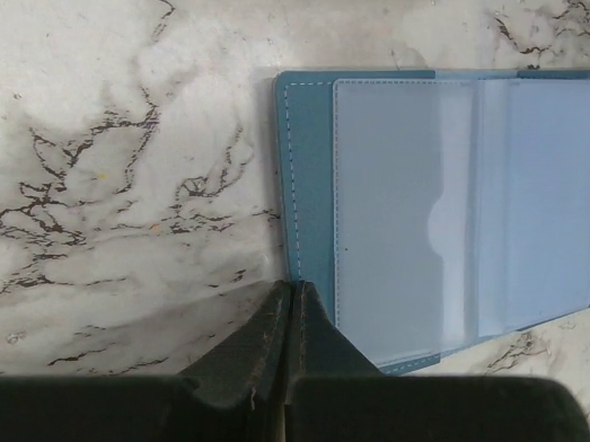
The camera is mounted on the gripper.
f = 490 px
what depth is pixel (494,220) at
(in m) Around 0.179 meters.
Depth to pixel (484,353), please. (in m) Around 0.195 meters.
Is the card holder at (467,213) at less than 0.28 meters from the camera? Yes.
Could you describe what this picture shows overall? A flat blue item with clear plastic pockets and stitched edges lies on a white surface with dark marble-like veins. Dark gripper fingers reach in from the bottom of the view, with their tips close to the item's edge.
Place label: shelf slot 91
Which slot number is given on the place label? The label gives shelf slot 91.
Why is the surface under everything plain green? It isn't green; the surface is whitish with dark, marble-like veins.
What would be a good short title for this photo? Gripper beside a blue plastic-pocketed holder
